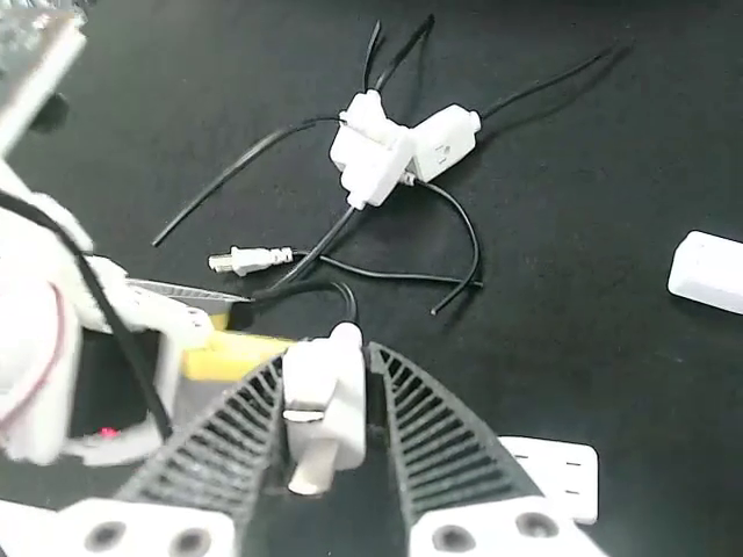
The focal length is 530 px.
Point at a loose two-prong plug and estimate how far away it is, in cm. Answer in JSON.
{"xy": [250, 261], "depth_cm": 34.3}
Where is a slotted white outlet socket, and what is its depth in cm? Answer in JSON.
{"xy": [552, 471], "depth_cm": 22.8}
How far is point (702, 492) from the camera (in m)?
0.23
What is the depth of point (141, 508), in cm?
7.5
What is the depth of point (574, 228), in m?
0.31
